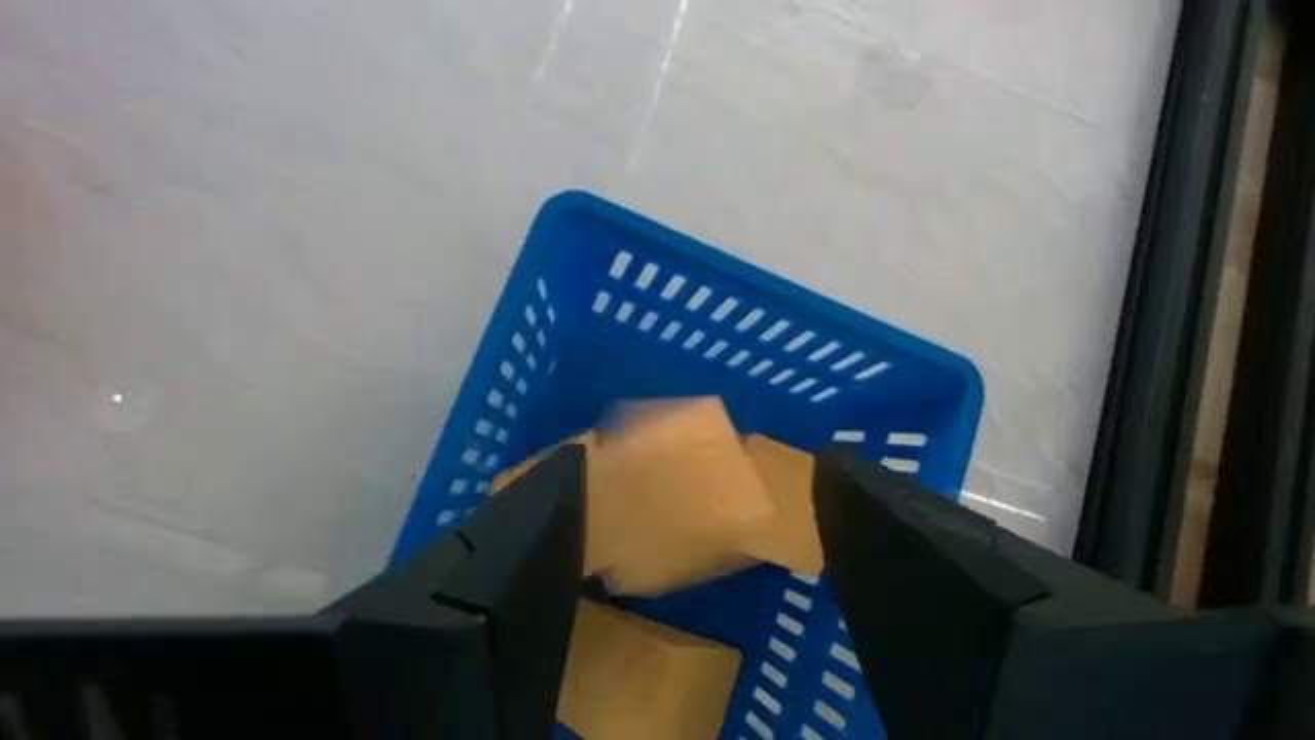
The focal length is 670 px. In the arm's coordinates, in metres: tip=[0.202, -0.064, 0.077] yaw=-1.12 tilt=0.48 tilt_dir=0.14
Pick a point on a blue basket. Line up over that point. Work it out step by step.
Blue basket: pixel (709, 325)
Spot straight below the gripper: (668, 465)
Gap right in the picture ≈ 0.014 m
Gap up in the picture ≈ 0.036 m
Picture right, in the arm's axes = (cos(yaw), sin(yaw)) = (cos(-1.12), sin(-1.12)) = (0.436, -0.900)
Picture up, in the arm's axes = (-sin(yaw), cos(yaw)) = (0.900, 0.436)
Move = gap right × picture right + gap up × picture up = 0.014 × (0.436, -0.900) + 0.036 × (0.900, 0.436) = (0.039, 0.003) m
Target = tip + move = (0.202, -0.064) + (0.039, 0.003) = (0.241, -0.061) m
Length of the move = √(0.039² + 0.003²) = 0.039 m
Lined up before moving (within 0.02 m)? 0.039 ≥ 0.02, so no
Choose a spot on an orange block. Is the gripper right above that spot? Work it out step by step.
Orange block: pixel (650, 675)
Spot straight below the gripper: (668, 465)
Gap right in the picture ≈ -0.002 m
Gap up in the picture ≈ -0.051 m
Picture right, in the arm's axes = (cos(yaw), sin(yaw)) = (cos(-1.12), sin(-1.12)) = (0.436, -0.900)
Picture up, in the arm's axes = (-sin(yaw), cos(yaw)) = (0.900, 0.436)
Move = gap right × picture right + gap up × picture up = -0.002 × (0.436, -0.900) + (-0.051) × (0.900, 0.436) = (-0.047, -0.020) m
Target = tip + move = (0.202, -0.064) + (-0.047, -0.020) = (0.155, -0.084) m
Length of the move = √((-0.047)² + (-0.020)²) = 0.051 m
Lined up (within 0.02 m)? 0.051 ≥ 0.02, so no
